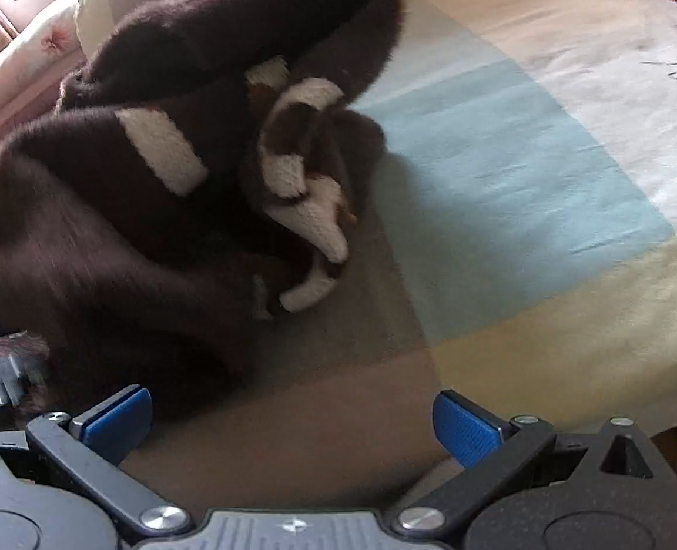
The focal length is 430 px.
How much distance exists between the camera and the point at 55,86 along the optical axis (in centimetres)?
78.9

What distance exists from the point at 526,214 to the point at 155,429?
0.895 ft

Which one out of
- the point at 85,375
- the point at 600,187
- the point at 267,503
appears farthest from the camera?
the point at 600,187

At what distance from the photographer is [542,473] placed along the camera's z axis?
82mm

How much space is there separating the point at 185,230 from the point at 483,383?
17.8 cm

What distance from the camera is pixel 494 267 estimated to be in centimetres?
24.7

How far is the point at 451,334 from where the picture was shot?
0.234 m

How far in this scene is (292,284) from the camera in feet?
0.803

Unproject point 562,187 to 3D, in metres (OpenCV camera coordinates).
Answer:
(0.148, -0.058, 0.259)

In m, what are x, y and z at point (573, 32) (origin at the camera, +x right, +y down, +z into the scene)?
(0.250, -0.251, 0.357)

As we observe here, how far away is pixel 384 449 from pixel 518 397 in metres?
0.073

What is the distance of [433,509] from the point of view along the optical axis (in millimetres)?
60

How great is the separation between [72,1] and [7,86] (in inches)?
10.12

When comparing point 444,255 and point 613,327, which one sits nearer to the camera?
point 613,327

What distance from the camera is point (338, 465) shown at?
21.4 cm

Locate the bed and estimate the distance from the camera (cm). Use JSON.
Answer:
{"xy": [572, 192], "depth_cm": 25.4}

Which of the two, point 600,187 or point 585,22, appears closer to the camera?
point 600,187

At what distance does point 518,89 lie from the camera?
1.074 ft
